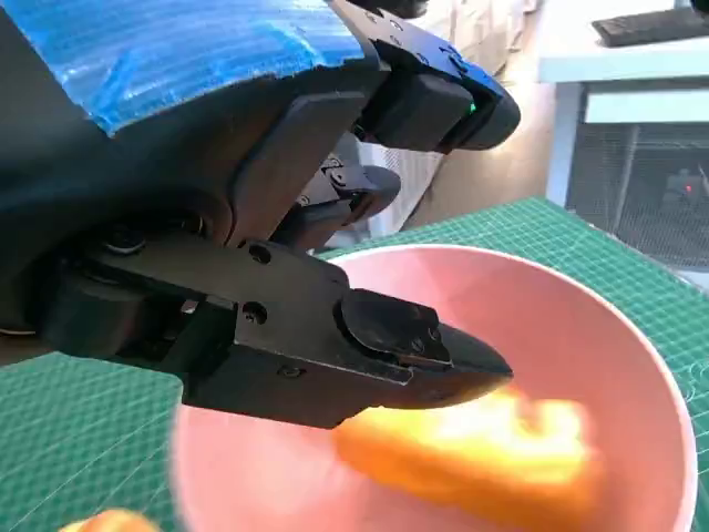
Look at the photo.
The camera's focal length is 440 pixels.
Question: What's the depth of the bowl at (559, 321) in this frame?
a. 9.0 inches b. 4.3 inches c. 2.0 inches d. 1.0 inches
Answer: a

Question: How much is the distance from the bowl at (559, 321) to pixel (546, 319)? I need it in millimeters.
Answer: 8 millimeters

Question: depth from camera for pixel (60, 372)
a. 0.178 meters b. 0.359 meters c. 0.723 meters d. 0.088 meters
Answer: b

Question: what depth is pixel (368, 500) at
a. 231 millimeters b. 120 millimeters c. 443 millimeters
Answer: a

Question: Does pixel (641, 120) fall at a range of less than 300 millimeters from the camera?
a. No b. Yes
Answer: a

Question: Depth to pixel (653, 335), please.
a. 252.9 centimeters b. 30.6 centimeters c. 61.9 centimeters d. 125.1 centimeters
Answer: b

